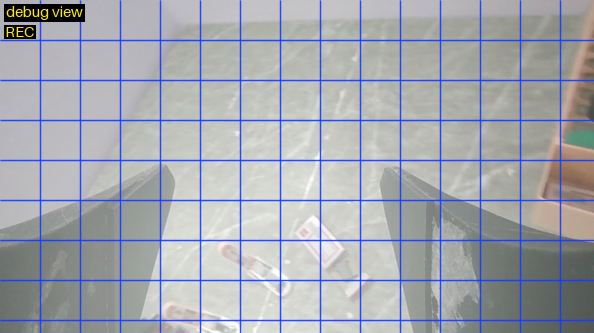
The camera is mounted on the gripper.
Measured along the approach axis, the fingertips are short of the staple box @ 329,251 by 10.8 cm.
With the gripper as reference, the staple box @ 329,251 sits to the right.
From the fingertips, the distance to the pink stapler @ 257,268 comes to 40.6 cm.
